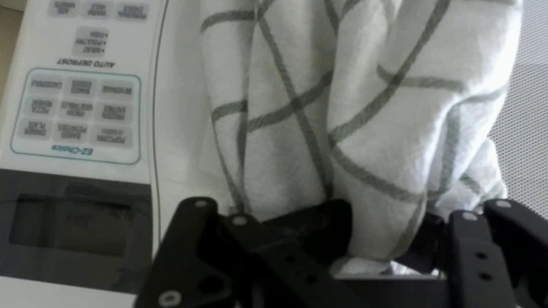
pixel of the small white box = no small white box in view
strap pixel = not in this picture
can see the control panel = true
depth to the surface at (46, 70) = 17.9 cm
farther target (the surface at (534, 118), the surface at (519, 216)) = the surface at (534, 118)
